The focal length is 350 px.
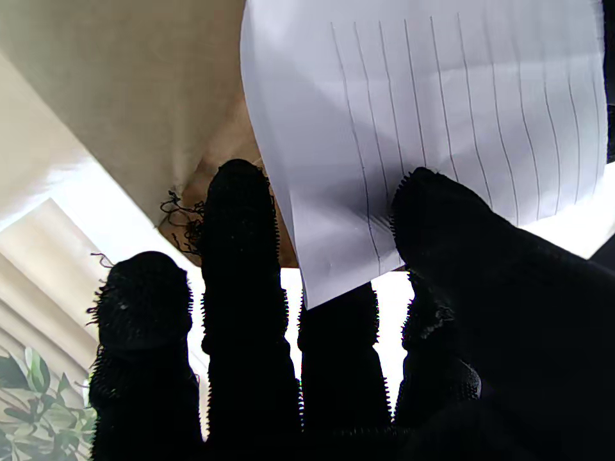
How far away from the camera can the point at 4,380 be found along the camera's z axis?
1.531 feet

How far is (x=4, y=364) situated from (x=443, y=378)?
571mm

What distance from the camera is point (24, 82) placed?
36.9 centimetres

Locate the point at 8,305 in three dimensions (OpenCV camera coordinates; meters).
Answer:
(-0.357, 0.090, 0.440)

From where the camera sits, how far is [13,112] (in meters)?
0.374

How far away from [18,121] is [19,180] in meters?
0.061

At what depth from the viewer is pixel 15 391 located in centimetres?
47.6

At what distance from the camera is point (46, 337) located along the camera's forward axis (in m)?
0.464

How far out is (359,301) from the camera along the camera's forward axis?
0.102m

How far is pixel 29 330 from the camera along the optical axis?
45.6cm

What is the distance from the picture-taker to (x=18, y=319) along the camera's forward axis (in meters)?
0.449

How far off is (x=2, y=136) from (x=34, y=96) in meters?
0.053

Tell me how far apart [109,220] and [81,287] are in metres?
0.095

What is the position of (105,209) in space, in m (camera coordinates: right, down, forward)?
(-0.240, -0.025, 0.434)

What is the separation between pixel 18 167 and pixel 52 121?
0.197ft

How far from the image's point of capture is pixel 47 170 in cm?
39.8

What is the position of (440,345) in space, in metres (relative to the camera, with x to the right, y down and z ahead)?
(0.039, 0.033, 0.099)
